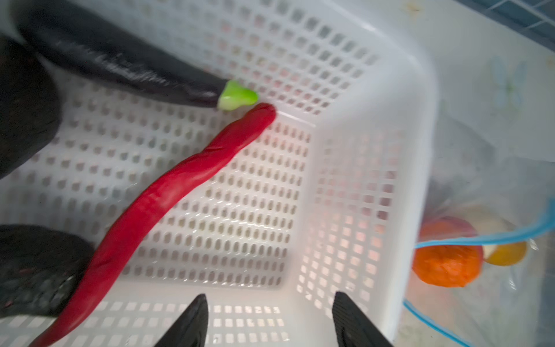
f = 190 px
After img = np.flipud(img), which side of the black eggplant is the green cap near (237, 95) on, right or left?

right

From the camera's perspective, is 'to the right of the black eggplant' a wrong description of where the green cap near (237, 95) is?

no

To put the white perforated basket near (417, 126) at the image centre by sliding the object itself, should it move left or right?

left

